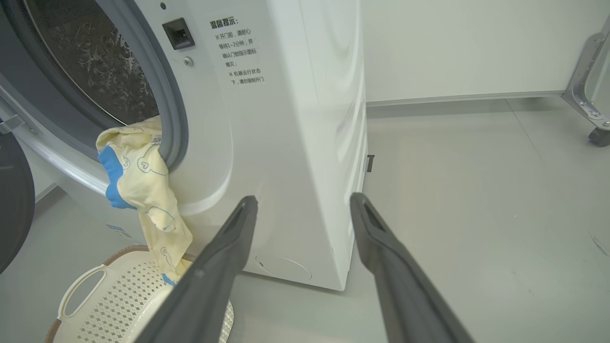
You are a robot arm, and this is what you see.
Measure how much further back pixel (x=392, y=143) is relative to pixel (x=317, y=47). 0.513m.
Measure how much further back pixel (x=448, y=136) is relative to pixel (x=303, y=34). 0.518m.
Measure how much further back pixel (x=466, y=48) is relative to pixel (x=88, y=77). 0.215m.
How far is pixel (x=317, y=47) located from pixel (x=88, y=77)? 0.442m.
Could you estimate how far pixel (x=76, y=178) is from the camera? 0.415m.
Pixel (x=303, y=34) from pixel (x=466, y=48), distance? 0.644m.
